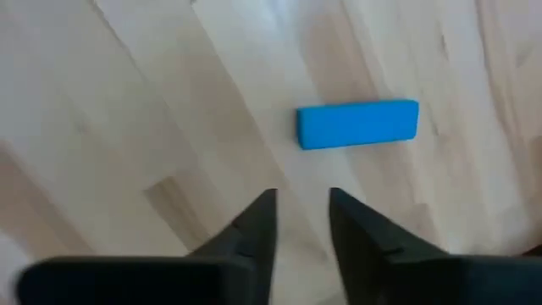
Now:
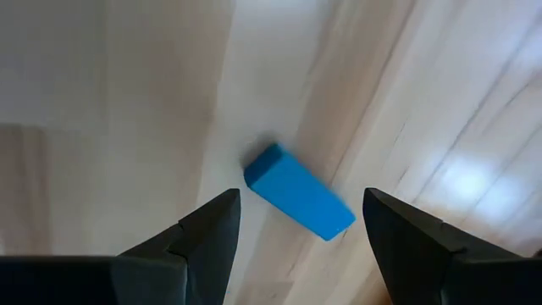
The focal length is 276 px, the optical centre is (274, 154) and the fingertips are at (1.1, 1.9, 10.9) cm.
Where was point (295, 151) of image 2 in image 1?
[324, 100]
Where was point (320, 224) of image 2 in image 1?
[391, 132]
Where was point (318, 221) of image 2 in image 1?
[387, 130]
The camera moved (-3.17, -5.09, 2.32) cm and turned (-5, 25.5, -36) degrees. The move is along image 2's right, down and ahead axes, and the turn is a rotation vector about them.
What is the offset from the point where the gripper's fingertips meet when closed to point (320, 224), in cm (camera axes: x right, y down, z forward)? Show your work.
Same point in image 1: (391, 132)
Lens distortion: small
Without the rotation = (391, 132) rotated by (5, -25.5, 36) degrees = (268, 143)
Parallax in y = 143 - 224 = -81 px
Pixels from centre = 143 - 154 = -11 px
Depth = (focal length * move down - pixels from centre * move ahead) / parallax = (276 * (-5.09) - (-11) * 2.32) / (-81) = (-1404.84 - (-25.52)) / (-81) = -1379.32 / (-81) = 17.0 cm
Right of the camera = (x - centre x) * depth / focal length = (320 - 274) * 17.0 / 276 = 2.8 cm
Down from the camera = (y - centre y) * depth / focal length = (224 - 154) * 17.0 / 276 = 4.3 cm
Offset = (right, down, depth) - fingertips = (2.8, 4.3, 17.0) - (1.1, 1.9, 10.9) = (1.7, 2.4, 6.1) cm
Between the fingers? no
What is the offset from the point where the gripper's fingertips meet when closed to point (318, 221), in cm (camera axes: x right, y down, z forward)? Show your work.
Same point in image 1: (387, 130)
Lens distortion: small
Without the rotation = (387, 130) rotated by (5, -25.5, 36) degrees = (266, 139)
Parallax in y = 139 - 221 = -82 px
Pixels from centre = 139 - 154 = -15 px
Depth = (focal length * move down - pixels from centre * move ahead) / parallax = (276 * (-5.09) - (-15) * 2.32) / (-82) = (-1404.84 - (-34.8)) / (-82) = -1370.04 / (-82) = 16.7 cm
Right of the camera = (x - centre x) * depth / focal length = (318 - 274) * 16.7 / 276 = 2.7 cm
Down from the camera = (y - centre y) * depth / focal length = (221 - 154) * 16.7 / 276 = 4.1 cm
Offset = (right, down, depth) - fingertips = (2.7, 4.1, 16.7) - (1.1, 1.9, 10.9) = (1.6, 2.2, 5.8) cm
Between the fingers? no
